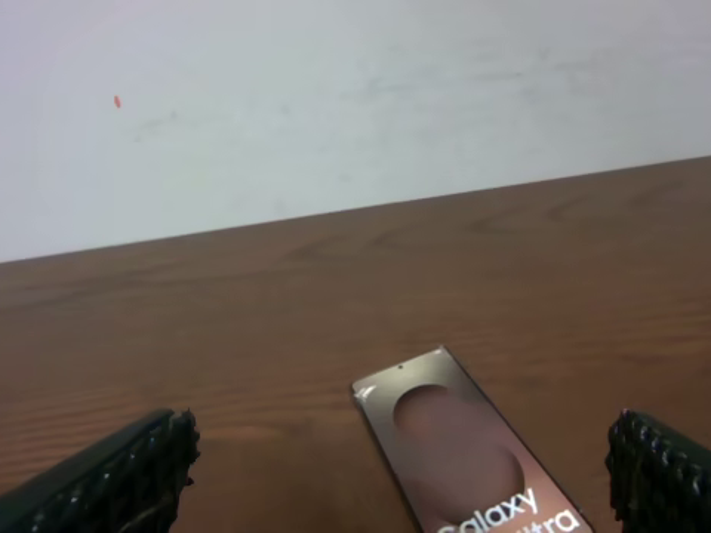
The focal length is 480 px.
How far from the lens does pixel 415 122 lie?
0.582 metres

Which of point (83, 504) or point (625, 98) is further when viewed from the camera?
point (625, 98)

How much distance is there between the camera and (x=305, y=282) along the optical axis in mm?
487

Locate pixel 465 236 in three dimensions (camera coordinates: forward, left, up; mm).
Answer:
(521, -122, 33)

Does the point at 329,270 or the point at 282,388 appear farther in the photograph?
the point at 329,270

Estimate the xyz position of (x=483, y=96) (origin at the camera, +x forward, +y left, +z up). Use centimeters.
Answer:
(57.3, -15.7, 20.6)

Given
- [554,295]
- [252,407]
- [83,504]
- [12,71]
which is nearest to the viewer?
[83,504]

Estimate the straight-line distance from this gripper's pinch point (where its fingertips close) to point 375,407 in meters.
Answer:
0.230

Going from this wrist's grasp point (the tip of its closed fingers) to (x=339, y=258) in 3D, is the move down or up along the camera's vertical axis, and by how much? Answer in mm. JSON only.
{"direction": "up", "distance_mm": 42}

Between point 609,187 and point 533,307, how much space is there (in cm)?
28.9

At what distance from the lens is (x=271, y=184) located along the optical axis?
608mm

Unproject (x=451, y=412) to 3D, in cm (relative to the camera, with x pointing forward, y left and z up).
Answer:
(30.4, -6.2, -9.4)

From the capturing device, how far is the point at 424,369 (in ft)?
1.112

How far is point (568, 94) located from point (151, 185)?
0.522 m

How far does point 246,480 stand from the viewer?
0.293 m

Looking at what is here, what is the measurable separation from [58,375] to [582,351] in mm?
416

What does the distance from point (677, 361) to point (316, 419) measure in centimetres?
25.5

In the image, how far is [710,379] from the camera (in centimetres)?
29.8

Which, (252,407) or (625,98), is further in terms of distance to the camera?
(625,98)

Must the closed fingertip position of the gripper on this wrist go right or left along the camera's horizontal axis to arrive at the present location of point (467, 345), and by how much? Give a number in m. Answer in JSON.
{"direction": "right", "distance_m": 0.079}

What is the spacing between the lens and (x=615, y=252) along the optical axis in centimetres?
45.0

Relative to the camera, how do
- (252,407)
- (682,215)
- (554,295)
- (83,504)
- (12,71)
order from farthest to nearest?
1. (12,71)
2. (682,215)
3. (554,295)
4. (252,407)
5. (83,504)

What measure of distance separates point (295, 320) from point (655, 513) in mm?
369

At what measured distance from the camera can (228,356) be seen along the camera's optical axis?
40.3 centimetres

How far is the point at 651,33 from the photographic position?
549mm

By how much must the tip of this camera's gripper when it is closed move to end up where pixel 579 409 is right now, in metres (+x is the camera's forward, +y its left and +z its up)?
(0.201, -0.136, -0.058)

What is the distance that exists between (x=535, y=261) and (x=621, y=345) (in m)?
0.136
